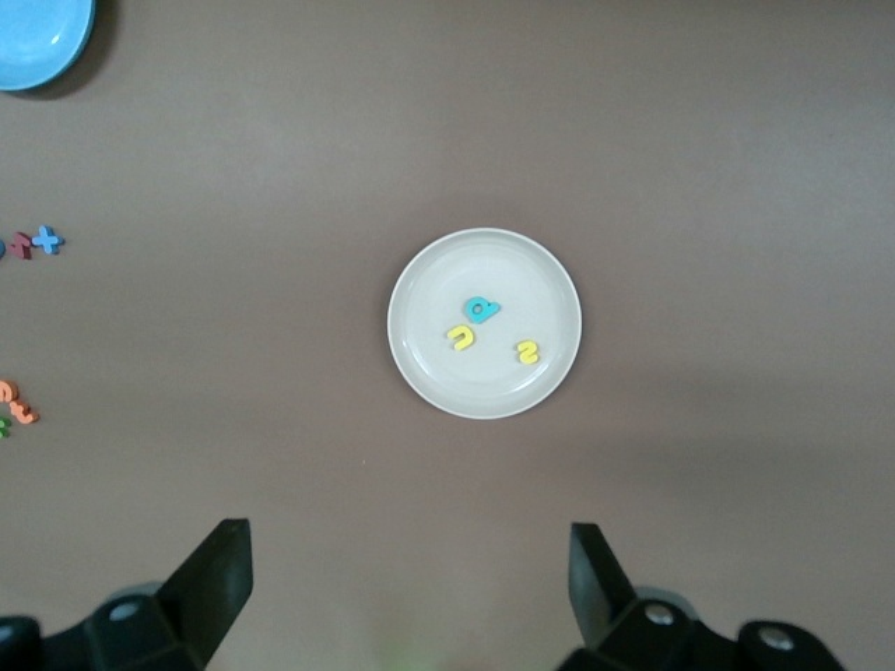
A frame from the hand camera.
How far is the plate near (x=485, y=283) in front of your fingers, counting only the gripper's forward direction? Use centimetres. 41.2 cm.
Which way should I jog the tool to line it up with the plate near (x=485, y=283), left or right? Right.
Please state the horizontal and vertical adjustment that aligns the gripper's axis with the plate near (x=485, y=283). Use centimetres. Right 5.1 cm; up 6.9 cm.
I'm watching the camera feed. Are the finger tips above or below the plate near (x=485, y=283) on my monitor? Below.
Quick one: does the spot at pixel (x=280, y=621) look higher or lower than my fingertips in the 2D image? Lower.
